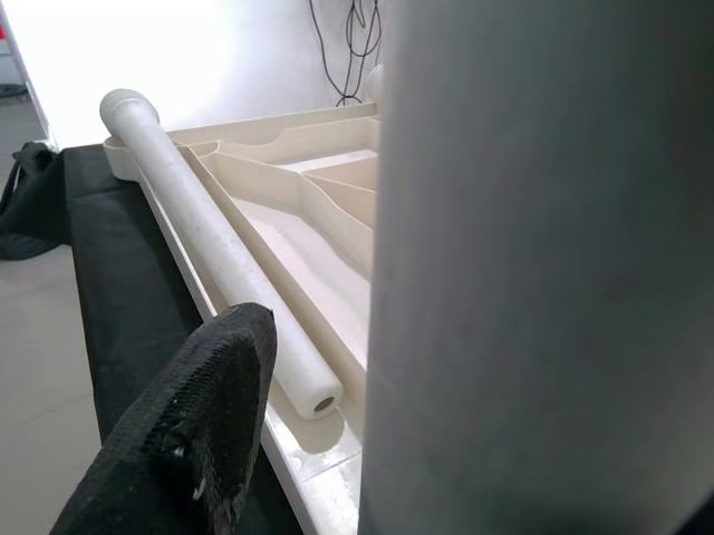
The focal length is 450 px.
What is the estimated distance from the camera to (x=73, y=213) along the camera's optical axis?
0.35 m

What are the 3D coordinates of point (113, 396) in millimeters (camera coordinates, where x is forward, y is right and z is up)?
(209, -114, -62)

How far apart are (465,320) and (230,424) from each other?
43mm

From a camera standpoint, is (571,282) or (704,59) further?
(571,282)

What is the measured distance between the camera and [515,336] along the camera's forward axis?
0.240 ft

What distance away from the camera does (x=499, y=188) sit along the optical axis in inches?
2.55

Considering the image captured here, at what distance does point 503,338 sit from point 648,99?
0.04 meters

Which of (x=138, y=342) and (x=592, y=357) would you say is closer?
(x=592, y=357)

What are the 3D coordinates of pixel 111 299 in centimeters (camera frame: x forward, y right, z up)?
(26.8, -14.8, -2.1)

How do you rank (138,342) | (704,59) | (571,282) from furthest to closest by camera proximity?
(138,342) > (571,282) > (704,59)

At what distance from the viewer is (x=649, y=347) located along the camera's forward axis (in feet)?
0.20

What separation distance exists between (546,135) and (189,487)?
65 millimetres

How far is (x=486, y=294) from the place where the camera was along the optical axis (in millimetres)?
74

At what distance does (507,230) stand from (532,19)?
0.091ft

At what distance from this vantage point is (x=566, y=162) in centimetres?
5.4

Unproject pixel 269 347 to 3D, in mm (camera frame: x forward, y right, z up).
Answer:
(90, -18, -16)

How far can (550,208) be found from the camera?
0.197 feet

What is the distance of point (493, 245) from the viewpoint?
0.229 feet

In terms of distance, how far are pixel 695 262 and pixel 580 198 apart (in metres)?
0.02

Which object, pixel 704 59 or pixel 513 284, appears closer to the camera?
pixel 704 59

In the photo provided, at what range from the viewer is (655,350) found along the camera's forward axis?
0.205 feet

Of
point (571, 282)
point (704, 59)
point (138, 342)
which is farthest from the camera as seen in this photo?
point (138, 342)

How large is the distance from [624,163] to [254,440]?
0.238 feet
